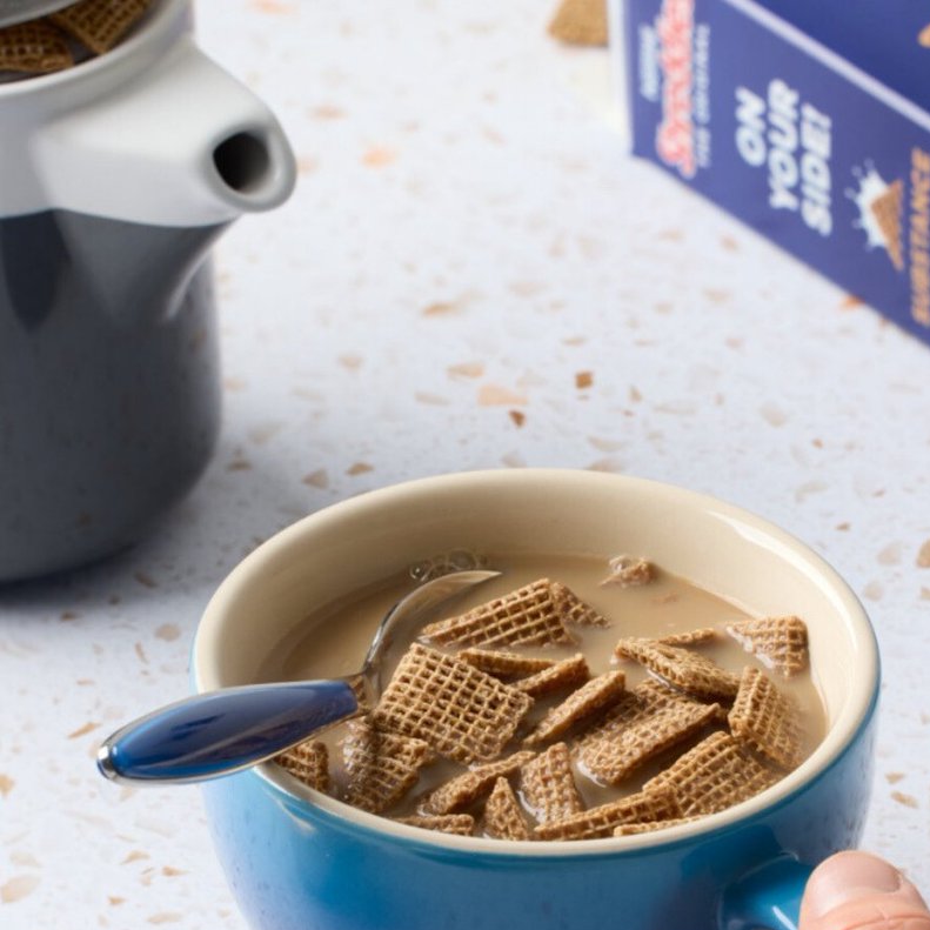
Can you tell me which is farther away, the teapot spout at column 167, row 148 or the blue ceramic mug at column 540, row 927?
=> teapot spout
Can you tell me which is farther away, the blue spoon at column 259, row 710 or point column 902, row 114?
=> point column 902, row 114
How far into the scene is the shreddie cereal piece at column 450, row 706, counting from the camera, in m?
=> 0.524
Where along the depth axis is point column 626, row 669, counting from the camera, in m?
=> 0.546
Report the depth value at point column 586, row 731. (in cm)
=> 53.2
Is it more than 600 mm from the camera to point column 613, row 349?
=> Yes.
